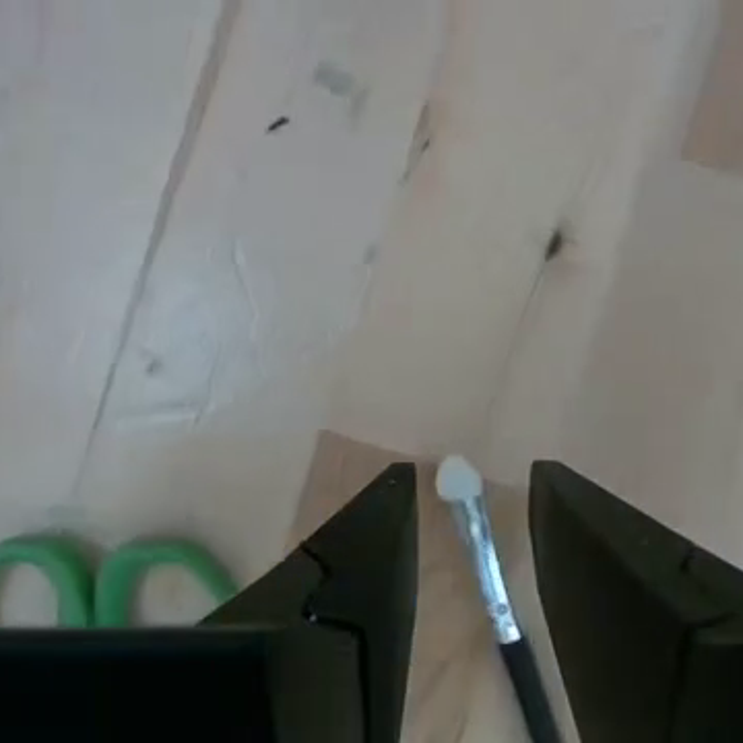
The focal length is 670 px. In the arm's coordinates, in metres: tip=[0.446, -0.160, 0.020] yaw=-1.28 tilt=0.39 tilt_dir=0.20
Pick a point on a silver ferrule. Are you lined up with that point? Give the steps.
Silver ferrule: at (469, 508)
Spot straight below the gripper: (466, 477)
Offset right in the image ≈ 0.001 m
Offset up in the image ≈ -0.007 m
Image right, in the arm's axes = (cos(yaw), sin(yaw)) = (cos(-1.28), sin(-1.28)) = (0.287, -0.958)
Image up, in the arm's axes = (-sin(yaw), cos(yaw)) = (0.958, 0.287)
Move = offset right · image right + offset up · image up = 0.001 · (0.287, -0.958) + (-0.007) · (0.958, 0.287) = (-0.006, -0.003) m
Target = tip + move = (0.446, -0.160) + (-0.006, -0.003) = (0.440, -0.163) m
Distance to move = √((-0.006)² + (-0.003)²) = 0.007 m
Lined up (within 0.02 m)? 0.007 < 0.02, so yes
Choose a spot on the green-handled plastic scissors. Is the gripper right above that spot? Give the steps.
Green-handled plastic scissors: at (93, 599)
Spot straight below the gripper: (466, 477)
Offset right in the image ≈ -0.075 m
Offset up in the image ≈ -0.024 m
Image right, in the arm's axes = (cos(yaw), sin(yaw)) = (cos(-1.28), sin(-1.28)) = (0.287, -0.958)
Image up, in the arm's axes = (-sin(yaw), cos(yaw)) = (0.958, 0.287)
Move = offset right · image right + offset up · image up = -0.075 · (0.287, -0.958) + (-0.024) · (0.958, 0.287) = (-0.045, 0.065) m
Target = tip + move = (0.446, -0.160) + (-0.045, 0.065) = (0.401, -0.095) m
Distance to move = √((-0.045)² + 0.065²) = 0.079 m
Lined up (within 0.02 m)? 0.079 ≥ 0.02, so no
